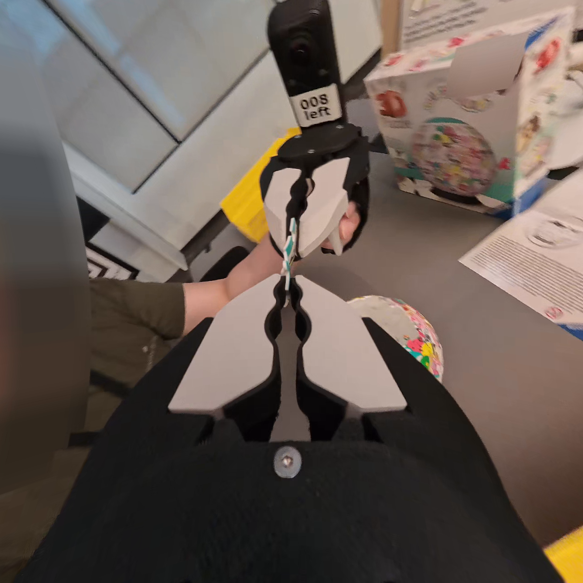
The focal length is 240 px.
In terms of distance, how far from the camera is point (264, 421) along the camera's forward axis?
357mm

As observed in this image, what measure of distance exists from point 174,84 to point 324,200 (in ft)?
9.86

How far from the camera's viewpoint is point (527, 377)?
9.35 inches

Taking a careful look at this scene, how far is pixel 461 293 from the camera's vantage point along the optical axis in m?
0.31

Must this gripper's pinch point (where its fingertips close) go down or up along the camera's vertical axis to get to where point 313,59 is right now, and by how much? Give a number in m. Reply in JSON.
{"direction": "up", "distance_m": 0.163}

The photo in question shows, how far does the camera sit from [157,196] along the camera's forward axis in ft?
8.53

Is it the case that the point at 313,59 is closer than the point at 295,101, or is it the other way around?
the point at 313,59

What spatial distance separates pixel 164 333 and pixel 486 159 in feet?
1.73

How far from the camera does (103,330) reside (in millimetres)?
359

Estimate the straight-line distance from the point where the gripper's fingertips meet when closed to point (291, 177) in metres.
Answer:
0.10

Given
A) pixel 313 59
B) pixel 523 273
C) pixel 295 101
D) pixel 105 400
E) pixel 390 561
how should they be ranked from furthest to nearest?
pixel 105 400 > pixel 523 273 > pixel 295 101 > pixel 313 59 > pixel 390 561

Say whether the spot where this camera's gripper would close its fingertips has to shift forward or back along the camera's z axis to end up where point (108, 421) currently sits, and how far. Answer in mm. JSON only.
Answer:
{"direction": "back", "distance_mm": 84}

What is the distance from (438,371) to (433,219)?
0.883 feet

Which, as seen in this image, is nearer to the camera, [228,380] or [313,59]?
[228,380]

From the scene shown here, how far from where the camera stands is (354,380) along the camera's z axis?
0.234ft

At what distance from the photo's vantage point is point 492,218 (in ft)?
1.10

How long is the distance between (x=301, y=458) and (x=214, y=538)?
19 millimetres

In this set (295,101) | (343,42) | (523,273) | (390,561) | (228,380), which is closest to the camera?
(390,561)

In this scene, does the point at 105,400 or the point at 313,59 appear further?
the point at 105,400

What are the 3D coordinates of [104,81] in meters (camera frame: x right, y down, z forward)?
(-1.582, -1.780, 2.070)

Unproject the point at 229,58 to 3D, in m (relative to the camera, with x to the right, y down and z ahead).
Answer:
(-0.589, -2.222, 2.332)

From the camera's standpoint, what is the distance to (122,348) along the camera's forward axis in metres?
0.36

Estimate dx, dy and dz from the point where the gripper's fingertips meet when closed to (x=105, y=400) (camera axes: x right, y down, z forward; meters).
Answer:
(-0.243, 0.149, 0.175)

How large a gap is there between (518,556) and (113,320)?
0.46m

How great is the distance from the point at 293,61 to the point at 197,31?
3015 mm

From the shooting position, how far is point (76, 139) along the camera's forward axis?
216.4 cm

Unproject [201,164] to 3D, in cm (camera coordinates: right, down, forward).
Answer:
(-97.0, -136.1, 262.5)
